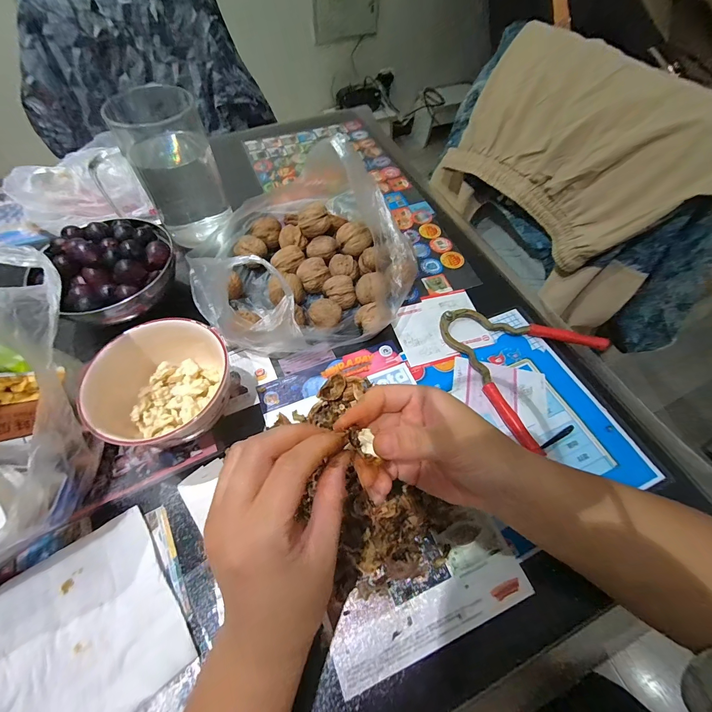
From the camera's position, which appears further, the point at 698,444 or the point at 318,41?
the point at 318,41

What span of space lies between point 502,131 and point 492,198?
4.40 inches

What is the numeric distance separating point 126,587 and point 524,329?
431 mm

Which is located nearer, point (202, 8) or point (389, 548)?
point (389, 548)

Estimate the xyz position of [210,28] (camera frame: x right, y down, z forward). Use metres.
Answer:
(-0.371, -0.835, 0.852)

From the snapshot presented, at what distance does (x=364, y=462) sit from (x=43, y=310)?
0.767 feet

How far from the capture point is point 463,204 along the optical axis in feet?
2.390

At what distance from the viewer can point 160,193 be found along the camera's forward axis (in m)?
0.390

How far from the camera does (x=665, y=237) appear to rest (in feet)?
1.584

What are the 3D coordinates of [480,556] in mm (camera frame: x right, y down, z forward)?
(99, 158, 265)

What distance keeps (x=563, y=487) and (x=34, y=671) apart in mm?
358

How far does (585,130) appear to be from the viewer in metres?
0.497

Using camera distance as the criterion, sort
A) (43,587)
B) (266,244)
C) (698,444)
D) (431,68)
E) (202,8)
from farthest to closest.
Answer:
1. (431,68)
2. (698,444)
3. (202,8)
4. (266,244)
5. (43,587)

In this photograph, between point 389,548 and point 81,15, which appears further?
point 81,15

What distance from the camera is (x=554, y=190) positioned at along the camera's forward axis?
0.563 meters

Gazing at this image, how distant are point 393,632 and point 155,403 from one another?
0.273 meters

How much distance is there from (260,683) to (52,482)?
0.611 ft

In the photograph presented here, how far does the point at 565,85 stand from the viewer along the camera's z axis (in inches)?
20.10

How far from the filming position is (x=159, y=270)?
1.168ft

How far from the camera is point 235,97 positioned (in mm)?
929

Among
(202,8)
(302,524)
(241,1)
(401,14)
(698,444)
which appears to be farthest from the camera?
(401,14)

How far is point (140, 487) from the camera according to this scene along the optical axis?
0.945 ft

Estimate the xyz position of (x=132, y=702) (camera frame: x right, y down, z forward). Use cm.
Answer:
(-14.4, 22.4, 21.6)
